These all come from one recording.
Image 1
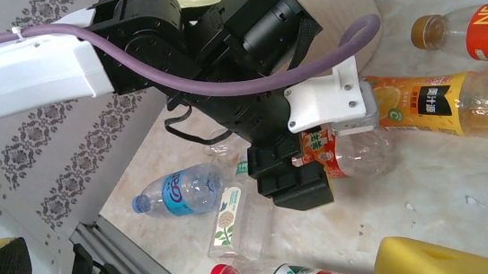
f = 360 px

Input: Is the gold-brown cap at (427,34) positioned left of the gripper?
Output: no
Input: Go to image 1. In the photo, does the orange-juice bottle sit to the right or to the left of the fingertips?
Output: right
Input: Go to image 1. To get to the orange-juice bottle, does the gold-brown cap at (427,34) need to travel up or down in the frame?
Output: down
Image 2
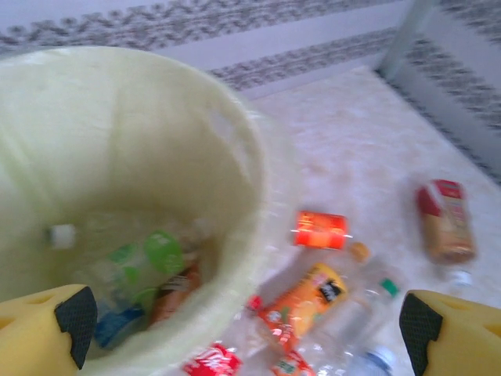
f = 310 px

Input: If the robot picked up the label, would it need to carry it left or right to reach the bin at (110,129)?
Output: left
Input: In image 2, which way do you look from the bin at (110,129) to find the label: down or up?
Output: down
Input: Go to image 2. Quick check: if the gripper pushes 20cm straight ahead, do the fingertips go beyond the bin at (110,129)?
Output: no
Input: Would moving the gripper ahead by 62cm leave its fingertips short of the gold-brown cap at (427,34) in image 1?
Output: no
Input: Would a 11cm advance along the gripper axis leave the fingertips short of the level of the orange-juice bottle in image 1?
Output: yes
